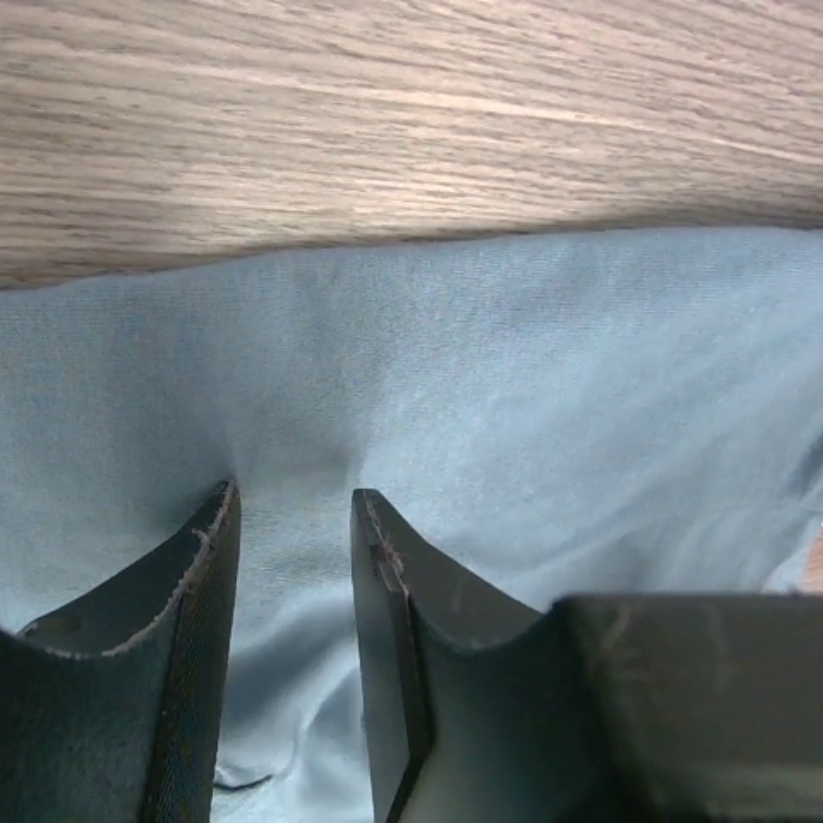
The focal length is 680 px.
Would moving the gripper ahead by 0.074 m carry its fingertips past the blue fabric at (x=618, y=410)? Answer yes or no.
yes
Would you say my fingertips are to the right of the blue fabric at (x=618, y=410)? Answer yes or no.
no
